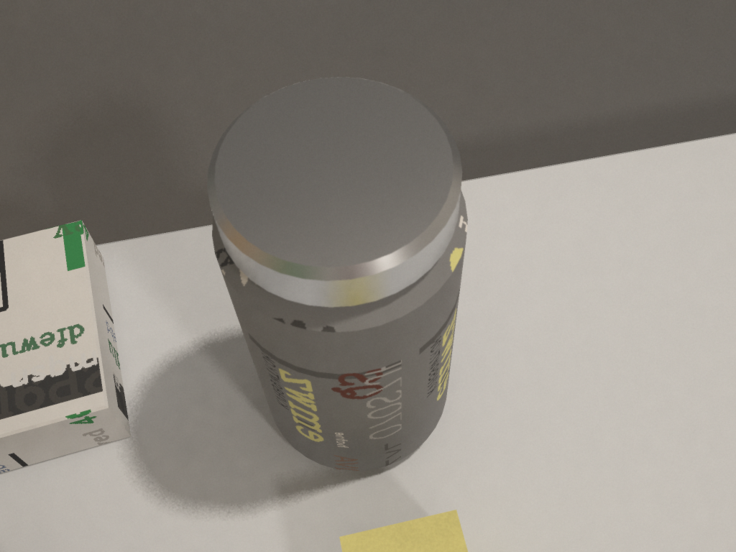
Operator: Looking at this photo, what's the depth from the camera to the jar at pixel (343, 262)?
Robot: 168 mm.
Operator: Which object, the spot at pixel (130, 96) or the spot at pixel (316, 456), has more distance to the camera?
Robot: The spot at pixel (130, 96).
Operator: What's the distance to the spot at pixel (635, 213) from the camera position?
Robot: 320 mm.
